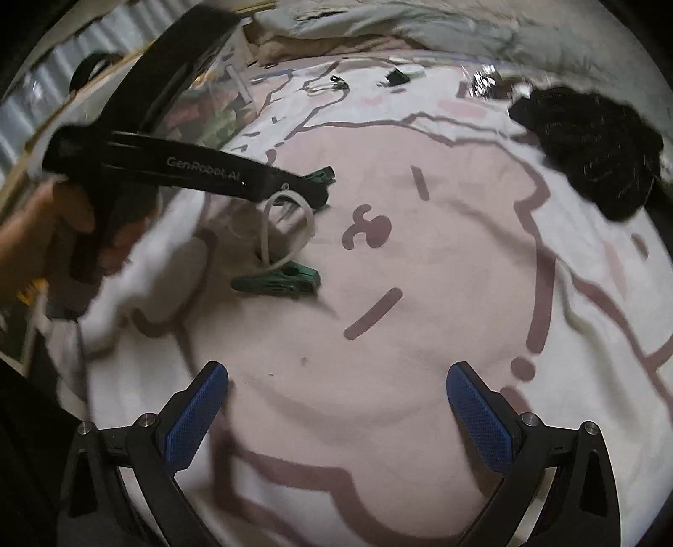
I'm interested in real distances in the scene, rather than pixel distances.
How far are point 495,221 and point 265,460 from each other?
181 mm

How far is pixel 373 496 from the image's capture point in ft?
0.27

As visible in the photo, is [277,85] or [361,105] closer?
[361,105]

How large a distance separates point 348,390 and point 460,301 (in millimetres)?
68

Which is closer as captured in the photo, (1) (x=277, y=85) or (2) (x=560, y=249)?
(2) (x=560, y=249)

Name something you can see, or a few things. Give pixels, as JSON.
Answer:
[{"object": "cord", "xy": [290, 223]}]

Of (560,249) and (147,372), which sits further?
(147,372)

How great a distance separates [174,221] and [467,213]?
272 millimetres

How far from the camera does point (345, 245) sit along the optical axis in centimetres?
15.2

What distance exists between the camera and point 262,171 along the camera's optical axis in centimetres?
10.2

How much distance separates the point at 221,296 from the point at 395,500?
0.15m

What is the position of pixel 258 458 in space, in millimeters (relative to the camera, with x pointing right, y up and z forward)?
(-38, -78, 99)

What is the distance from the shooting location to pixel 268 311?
0.461 ft

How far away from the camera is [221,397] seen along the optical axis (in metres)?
0.10

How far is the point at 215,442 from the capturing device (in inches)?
4.13

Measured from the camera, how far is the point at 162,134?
0.22 meters

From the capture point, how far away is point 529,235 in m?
0.12

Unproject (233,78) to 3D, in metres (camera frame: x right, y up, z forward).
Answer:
(-0.175, 0.351, 0.297)
